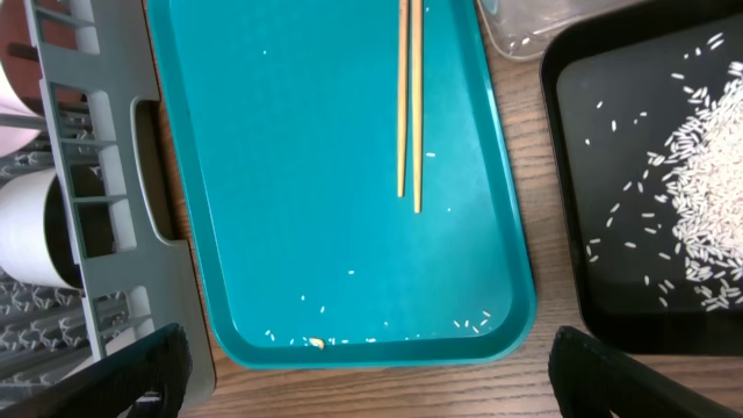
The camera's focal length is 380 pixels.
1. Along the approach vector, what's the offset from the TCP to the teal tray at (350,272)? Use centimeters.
About 19.5 cm.
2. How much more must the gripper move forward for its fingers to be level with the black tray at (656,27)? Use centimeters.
Around 16.6 cm forward.
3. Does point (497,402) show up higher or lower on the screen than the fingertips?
In the image, point (497,402) appears lower than the fingertips.
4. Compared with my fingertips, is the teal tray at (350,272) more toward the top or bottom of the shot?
The teal tray at (350,272) is closer to the top edge than the fingertips.
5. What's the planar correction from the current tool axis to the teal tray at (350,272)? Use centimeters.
The in-plane displacement from the gripper axis to the teal tray at (350,272) amounts to 1.7 cm to the left and 11.1 cm down.
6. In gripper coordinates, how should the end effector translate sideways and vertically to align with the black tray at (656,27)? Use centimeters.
It's 16.4 cm to the right and 7.6 cm up in the gripper's frame.
